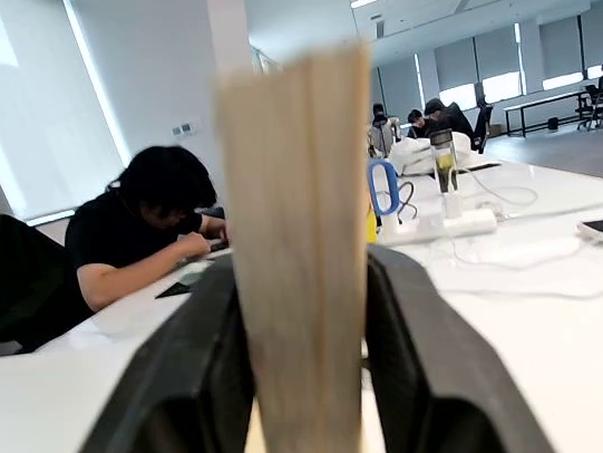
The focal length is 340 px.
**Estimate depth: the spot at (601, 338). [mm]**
It's roughly 290 mm from the lens.

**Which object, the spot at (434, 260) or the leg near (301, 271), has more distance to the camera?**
The spot at (434, 260) is further away.

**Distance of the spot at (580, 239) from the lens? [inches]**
About 19.6 in from the camera.

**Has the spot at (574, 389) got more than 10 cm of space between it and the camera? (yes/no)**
yes

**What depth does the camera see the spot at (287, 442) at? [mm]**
That's 77 mm.

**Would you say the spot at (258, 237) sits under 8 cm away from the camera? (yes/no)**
yes

